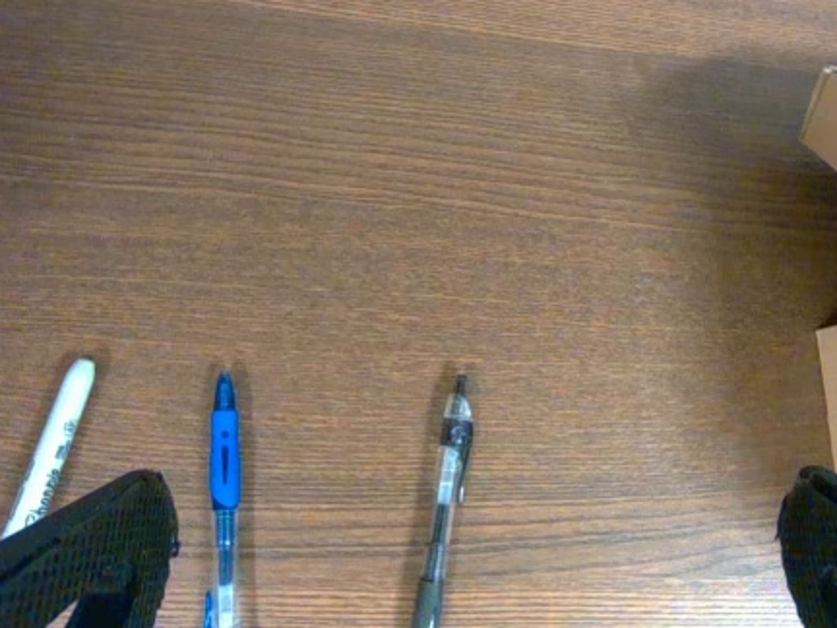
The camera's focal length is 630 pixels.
Using pixel coordinates with the origin at the top-left corner, does the dark pen at column 458, row 415 have a larger x value than the blue pen at column 225, row 437?
Yes
If this image were rotated 180 degrees, which side of the gripper would the white marker at column 35, row 493 be on, right or left?
Right
When pixel columns are numbered from the left, which object has the smaller column index, the white marker at column 35, row 493 or the blue pen at column 225, row 437?
The white marker
